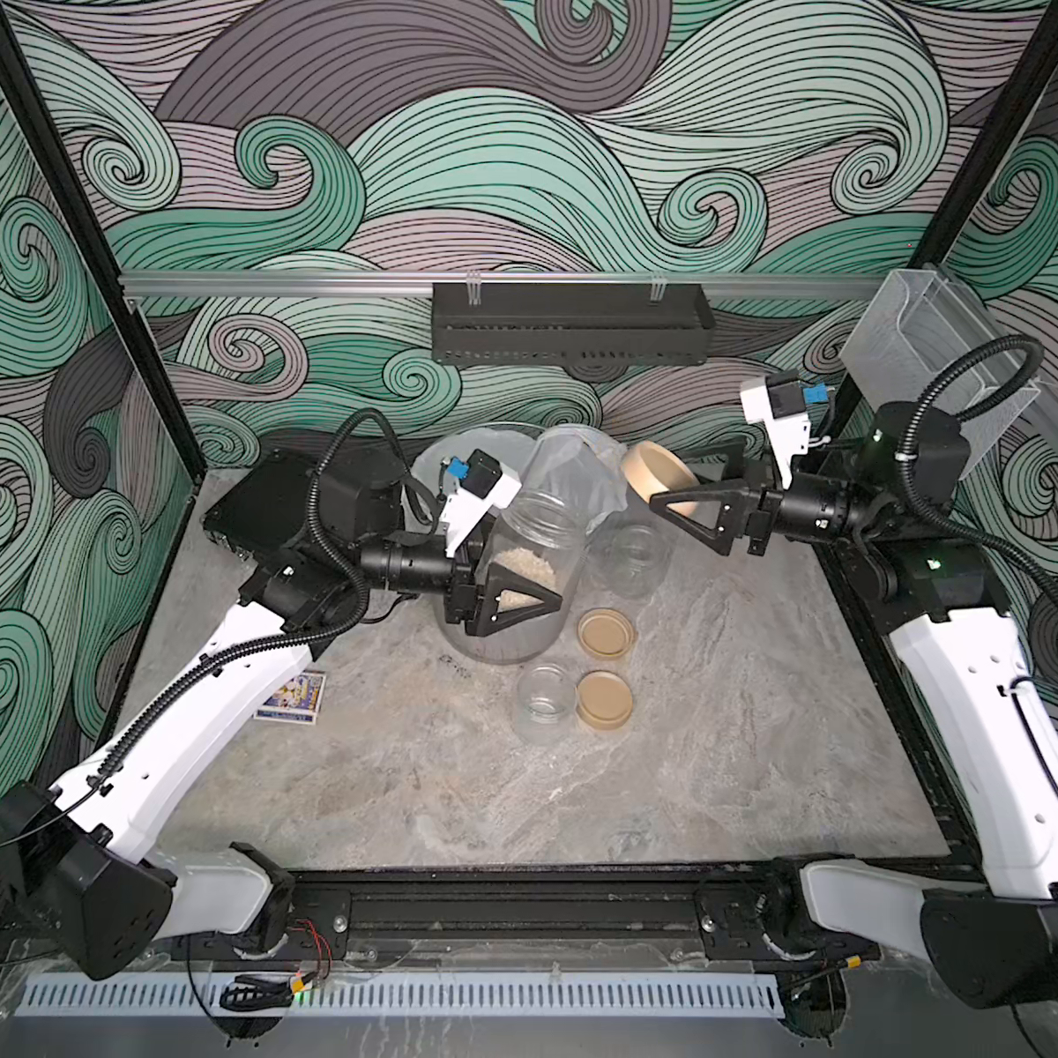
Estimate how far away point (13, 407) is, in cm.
78.9
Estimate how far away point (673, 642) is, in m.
1.00
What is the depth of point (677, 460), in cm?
62.2
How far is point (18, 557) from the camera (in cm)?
79.5
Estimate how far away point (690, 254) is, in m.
0.95
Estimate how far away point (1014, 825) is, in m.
0.40
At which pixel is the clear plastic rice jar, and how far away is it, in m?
(637, 559), 0.995 m
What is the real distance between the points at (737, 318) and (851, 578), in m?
0.67
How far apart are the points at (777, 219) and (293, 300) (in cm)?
73.3
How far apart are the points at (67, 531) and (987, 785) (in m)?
1.03
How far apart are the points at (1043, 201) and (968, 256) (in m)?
0.12
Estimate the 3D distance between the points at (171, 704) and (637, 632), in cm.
72.7
